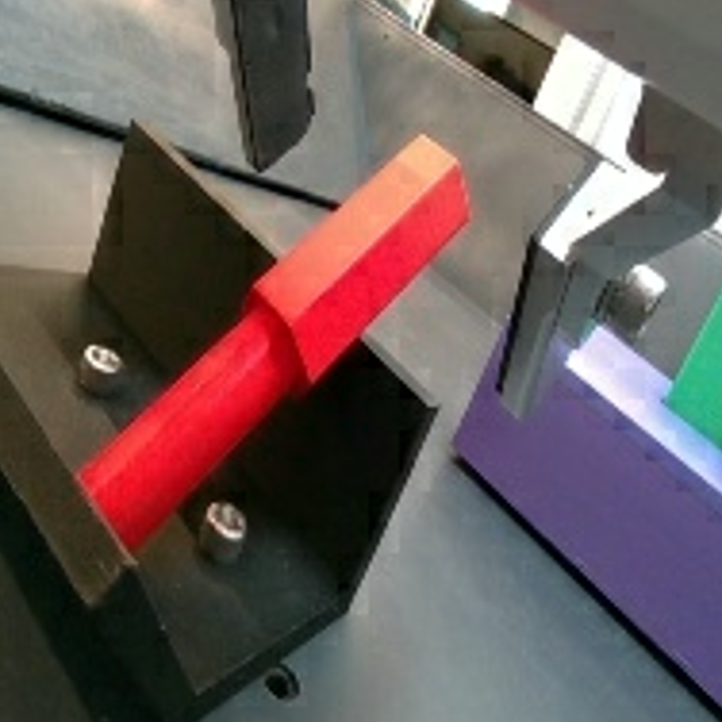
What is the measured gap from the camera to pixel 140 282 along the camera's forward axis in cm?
18.2

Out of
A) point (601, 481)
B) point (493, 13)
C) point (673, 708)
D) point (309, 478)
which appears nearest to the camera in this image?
point (309, 478)

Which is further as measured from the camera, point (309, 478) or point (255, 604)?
point (309, 478)

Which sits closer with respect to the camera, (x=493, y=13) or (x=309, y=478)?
(x=309, y=478)

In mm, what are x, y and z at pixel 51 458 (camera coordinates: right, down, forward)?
(-41, 10, 78)

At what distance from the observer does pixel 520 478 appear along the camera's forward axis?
24.8cm

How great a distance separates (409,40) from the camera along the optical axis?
613 mm

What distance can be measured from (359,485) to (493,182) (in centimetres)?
46.6

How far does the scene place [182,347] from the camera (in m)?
0.174

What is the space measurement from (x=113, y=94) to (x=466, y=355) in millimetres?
256

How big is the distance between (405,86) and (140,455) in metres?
0.555

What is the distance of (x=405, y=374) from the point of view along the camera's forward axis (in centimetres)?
14.2

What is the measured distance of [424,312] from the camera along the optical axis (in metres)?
0.440

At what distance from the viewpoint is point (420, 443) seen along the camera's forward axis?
0.138 m

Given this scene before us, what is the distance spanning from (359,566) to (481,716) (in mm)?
44

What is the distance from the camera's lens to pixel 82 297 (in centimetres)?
18.2

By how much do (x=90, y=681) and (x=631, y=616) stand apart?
0.199 meters

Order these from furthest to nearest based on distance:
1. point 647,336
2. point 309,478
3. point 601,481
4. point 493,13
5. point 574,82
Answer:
point 493,13 → point 574,82 → point 647,336 → point 601,481 → point 309,478

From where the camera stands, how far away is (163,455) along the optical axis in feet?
0.366

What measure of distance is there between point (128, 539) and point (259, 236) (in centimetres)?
7.3

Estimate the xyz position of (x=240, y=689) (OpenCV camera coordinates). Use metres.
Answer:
(-0.024, 0.049, 0.118)

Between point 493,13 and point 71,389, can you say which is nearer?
point 71,389

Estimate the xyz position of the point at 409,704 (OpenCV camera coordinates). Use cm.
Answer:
(1.1, 6.1, 14.0)
